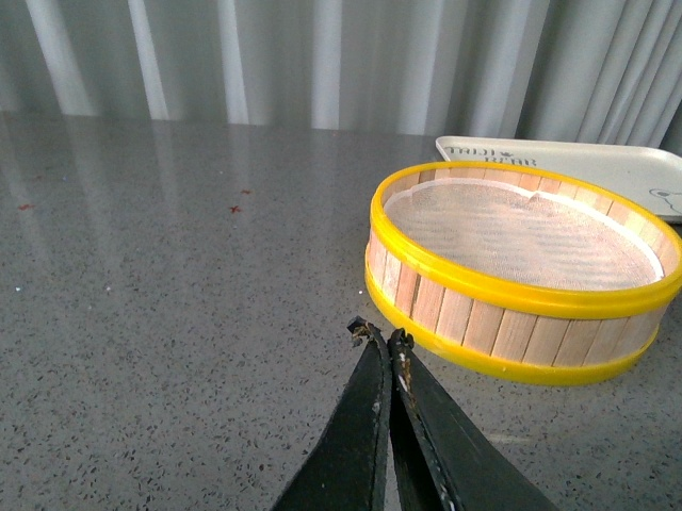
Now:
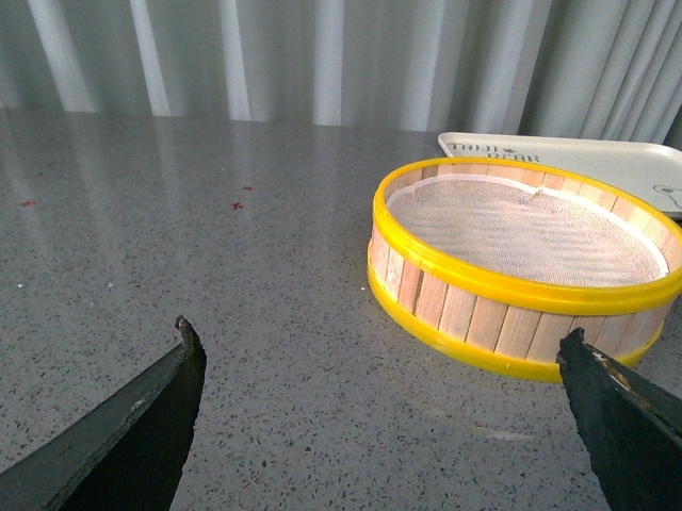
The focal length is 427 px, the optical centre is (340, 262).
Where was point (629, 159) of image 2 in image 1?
[625, 162]
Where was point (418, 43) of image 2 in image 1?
[415, 47]
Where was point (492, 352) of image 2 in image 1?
[489, 356]
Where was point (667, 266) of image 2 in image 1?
[662, 270]
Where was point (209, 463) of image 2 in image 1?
[206, 467]
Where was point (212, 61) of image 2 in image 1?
[211, 64]
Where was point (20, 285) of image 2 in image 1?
[18, 289]
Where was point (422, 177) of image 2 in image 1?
[419, 181]
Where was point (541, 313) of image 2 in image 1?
[537, 317]
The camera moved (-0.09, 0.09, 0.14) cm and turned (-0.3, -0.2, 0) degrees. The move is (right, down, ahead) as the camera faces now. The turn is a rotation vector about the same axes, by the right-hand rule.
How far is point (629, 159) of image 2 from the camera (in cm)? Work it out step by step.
Match in image 1: (625, 162)
Lens distortion: small
With the camera's turn undone = (625, 162) rotated by (0.3, 0.2, 0) degrees = (628, 159)
Parallax in x = 628 - 629 = -1 px, too small to triangulate
Depth by eye: about 67.4 cm
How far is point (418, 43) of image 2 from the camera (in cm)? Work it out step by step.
Match in image 1: (415, 47)
Lens distortion: small
With the camera's turn undone = (415, 47) rotated by (0.3, 0.2, 0) degrees = (417, 44)
Parallax in x = 417 - 418 = -1 px, too small to triangulate
Depth by eye: about 66.7 cm
